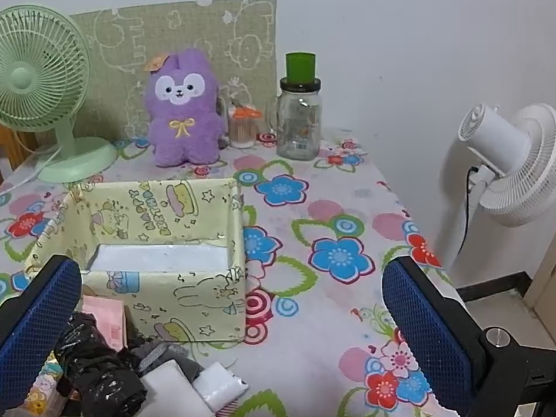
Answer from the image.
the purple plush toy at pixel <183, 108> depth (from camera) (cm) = 63
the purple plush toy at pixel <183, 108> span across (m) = 0.13
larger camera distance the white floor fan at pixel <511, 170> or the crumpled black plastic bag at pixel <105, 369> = white floor fan
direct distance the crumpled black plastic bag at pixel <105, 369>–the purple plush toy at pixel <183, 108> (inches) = 19
